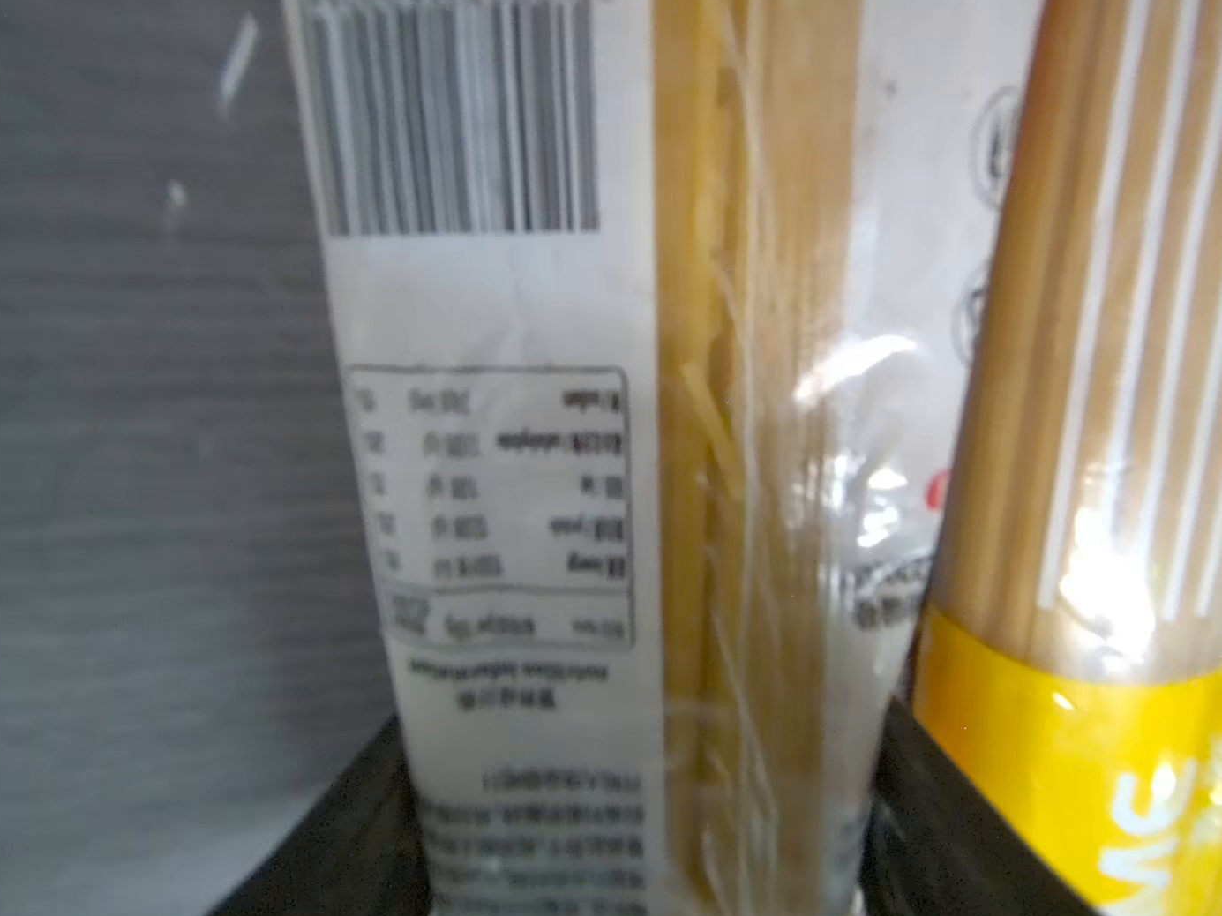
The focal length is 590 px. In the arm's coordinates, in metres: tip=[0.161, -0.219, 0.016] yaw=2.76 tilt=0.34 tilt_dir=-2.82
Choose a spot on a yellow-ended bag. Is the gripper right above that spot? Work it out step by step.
Yellow-ended bag: at (1149, 329)
Where the gripper would land: (622, 667)
Offset right in the image ≈ 0.066 m
Offset up in the image ≈ 0.058 m
Image right, in the arm's axes = (cos(yaw), sin(yaw)) = (cos(2.76), sin(2.76)) = (-0.928, 0.372)
Image up, in the arm's axes = (-sin(yaw), cos(yaw)) = (-0.372, -0.928)
Move = offset right · image right + offset up · image up = 0.066 · (-0.928, 0.372) + 0.058 · (-0.372, -0.928) = (-0.083, -0.029) m
Goal = tip + move = (0.161, -0.219) + (-0.083, -0.029) = (0.078, -0.248) m
Length of the move = √((-0.083)² + (-0.029)²) = 0.088 m
Lined up (within 0.02 m)? 0.088 ≥ 0.02, so no
